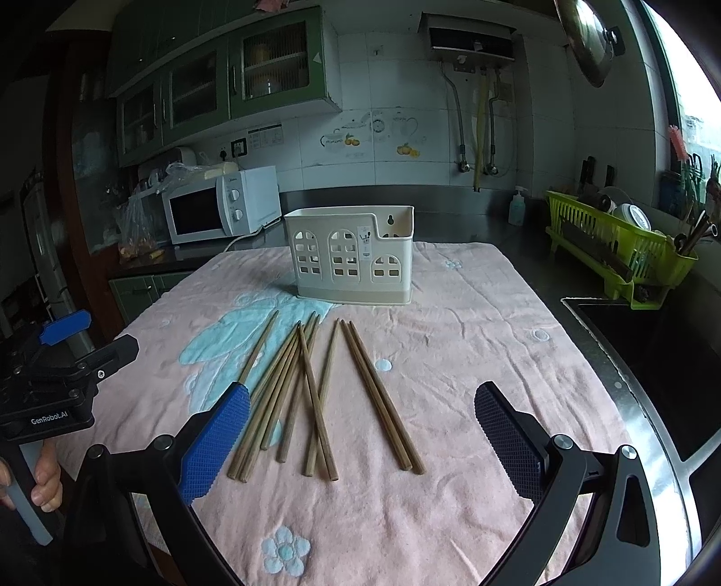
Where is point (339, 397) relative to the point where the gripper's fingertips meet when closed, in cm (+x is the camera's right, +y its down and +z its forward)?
(-2.3, 5.8, 14.9)

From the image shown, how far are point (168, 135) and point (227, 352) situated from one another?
108.0cm

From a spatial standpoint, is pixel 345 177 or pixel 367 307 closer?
pixel 367 307

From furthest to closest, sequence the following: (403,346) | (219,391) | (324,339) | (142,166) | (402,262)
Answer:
(142,166) > (402,262) > (324,339) > (403,346) > (219,391)

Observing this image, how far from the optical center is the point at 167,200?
892 mm

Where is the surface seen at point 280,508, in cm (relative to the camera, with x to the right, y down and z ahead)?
(-6.2, 16.0, 17.1)

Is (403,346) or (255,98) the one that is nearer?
(403,346)

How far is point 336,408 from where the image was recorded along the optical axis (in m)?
0.27

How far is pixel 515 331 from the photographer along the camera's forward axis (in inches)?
13.61

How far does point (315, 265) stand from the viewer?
43.0 cm

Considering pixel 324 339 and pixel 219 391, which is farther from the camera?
pixel 324 339

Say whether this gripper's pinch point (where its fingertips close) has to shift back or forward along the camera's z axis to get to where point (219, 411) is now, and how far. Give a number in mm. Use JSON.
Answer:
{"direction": "back", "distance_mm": 47}

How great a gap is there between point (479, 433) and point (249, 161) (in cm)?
137.3

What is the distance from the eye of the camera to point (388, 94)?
3.036 ft

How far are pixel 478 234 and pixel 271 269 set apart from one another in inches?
25.21

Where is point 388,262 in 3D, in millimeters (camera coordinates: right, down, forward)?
(41, -65, 399)

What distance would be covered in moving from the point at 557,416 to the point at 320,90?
3.304 feet

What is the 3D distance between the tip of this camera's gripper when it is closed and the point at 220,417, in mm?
68

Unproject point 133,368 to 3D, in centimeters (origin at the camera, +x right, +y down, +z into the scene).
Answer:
(-34.6, 9.5, 31.2)

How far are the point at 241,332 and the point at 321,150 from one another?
3.304 ft

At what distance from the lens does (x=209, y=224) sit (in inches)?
36.73

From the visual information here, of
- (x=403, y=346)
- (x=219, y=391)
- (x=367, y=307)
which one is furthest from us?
(x=367, y=307)

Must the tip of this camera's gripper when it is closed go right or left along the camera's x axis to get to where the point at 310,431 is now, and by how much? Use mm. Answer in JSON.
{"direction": "left", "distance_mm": 48}

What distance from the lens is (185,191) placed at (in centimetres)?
86.9

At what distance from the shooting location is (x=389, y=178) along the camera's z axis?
112.3 cm

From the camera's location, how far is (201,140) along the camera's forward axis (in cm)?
100.6

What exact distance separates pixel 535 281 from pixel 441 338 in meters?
0.33
